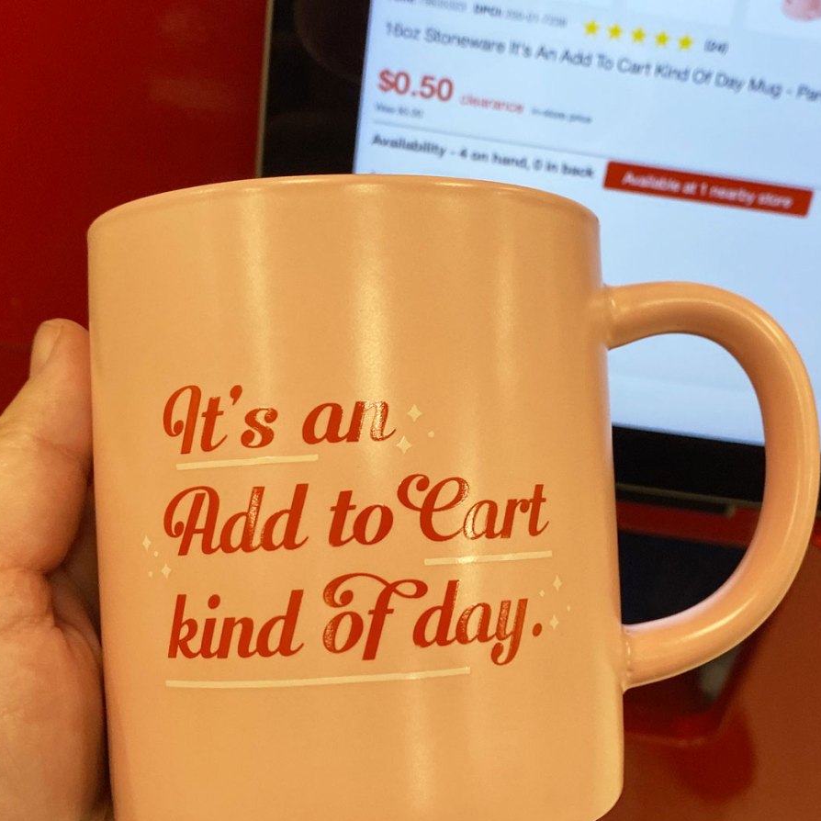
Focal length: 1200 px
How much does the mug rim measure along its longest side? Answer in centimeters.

Around 8.1 cm long.

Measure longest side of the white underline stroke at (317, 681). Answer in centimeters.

Around 5.0 cm, longest side.

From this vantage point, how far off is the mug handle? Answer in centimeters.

It's roughly 22.0 cm from the lens.

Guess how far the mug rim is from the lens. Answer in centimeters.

Estimated at 19.4 cm.

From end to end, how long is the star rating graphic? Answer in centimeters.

Roughly 2.5 cm at its longest.

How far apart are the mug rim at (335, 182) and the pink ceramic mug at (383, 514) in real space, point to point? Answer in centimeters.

Somewhere around 5.4 cm.

